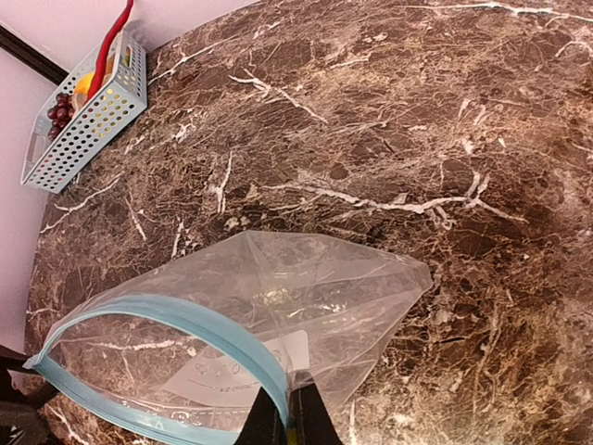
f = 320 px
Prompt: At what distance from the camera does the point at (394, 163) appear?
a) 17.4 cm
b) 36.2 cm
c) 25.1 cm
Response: c

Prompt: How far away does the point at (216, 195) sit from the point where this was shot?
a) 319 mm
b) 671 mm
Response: a

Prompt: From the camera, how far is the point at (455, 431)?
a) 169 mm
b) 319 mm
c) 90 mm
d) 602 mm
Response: a

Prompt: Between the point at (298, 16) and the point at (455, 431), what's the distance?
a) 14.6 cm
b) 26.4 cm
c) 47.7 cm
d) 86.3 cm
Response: c

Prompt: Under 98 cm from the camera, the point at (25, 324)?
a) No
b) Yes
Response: b

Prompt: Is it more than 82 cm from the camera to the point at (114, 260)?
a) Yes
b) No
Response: b

